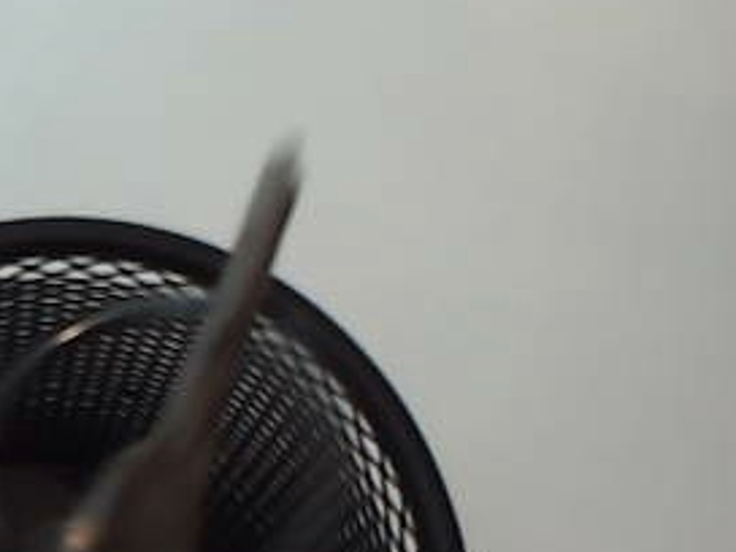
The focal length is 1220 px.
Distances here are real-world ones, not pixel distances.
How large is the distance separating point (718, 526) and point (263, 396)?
140mm

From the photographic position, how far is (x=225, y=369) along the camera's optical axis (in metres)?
0.166

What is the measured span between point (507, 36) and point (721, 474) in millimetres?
113

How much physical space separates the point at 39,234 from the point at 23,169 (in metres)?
0.108

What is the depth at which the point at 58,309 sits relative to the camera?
0.158 m

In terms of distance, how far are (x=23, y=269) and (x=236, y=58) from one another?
0.140 metres

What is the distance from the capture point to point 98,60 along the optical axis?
0.881 ft

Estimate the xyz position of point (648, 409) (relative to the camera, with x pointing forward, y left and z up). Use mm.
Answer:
(277, -60, -28)

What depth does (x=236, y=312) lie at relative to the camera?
0.156 m

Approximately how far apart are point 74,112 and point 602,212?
0.409ft

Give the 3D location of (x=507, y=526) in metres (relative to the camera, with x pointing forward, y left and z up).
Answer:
(0.256, -0.027, -0.050)

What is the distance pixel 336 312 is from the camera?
26.2 cm

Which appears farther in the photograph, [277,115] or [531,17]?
[531,17]

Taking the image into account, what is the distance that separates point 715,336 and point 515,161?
2.33 inches

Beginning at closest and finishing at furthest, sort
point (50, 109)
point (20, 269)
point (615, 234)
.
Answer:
point (20, 269) < point (50, 109) < point (615, 234)

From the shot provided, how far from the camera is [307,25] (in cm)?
29.0

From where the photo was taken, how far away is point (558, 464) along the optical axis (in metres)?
0.265

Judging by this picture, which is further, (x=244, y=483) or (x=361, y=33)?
(x=361, y=33)

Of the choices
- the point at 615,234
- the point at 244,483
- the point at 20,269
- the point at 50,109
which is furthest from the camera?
the point at 615,234

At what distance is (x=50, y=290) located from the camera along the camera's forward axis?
154 mm

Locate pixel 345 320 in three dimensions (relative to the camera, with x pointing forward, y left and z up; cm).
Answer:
(26.2, 0.5, -0.9)

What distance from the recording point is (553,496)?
262 mm

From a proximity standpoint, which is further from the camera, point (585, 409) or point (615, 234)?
point (615, 234)
